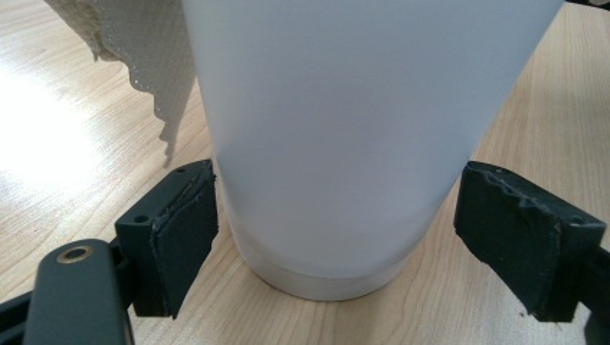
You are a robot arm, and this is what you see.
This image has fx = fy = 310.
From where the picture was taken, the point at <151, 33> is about 8.6 cm away.
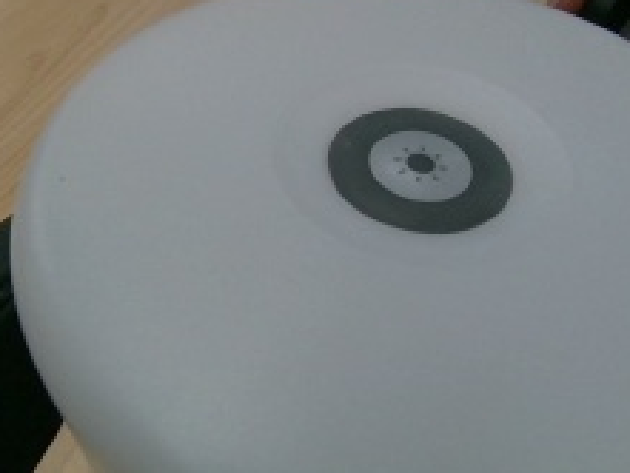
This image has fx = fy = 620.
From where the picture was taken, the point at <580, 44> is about 8.5 cm away.
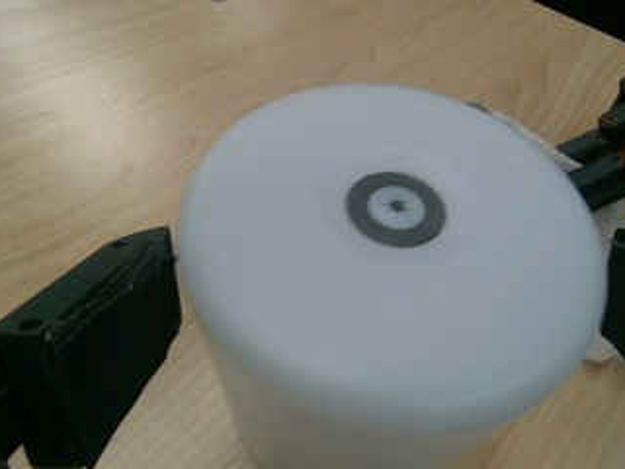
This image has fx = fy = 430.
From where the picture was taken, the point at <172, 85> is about 30.2 cm away.
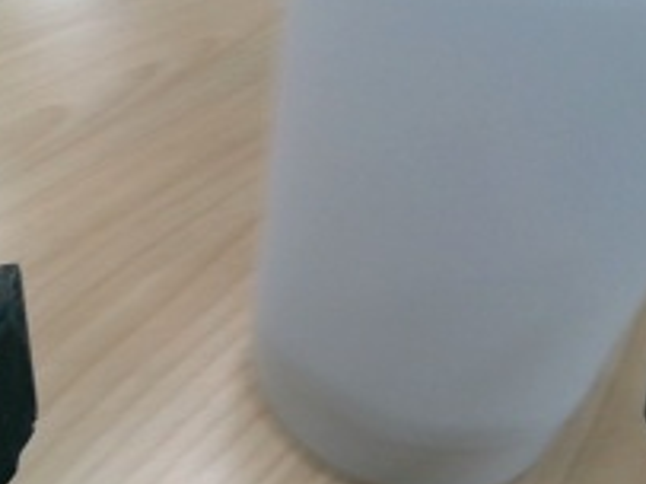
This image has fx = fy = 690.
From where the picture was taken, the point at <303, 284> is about 14.3 cm away.
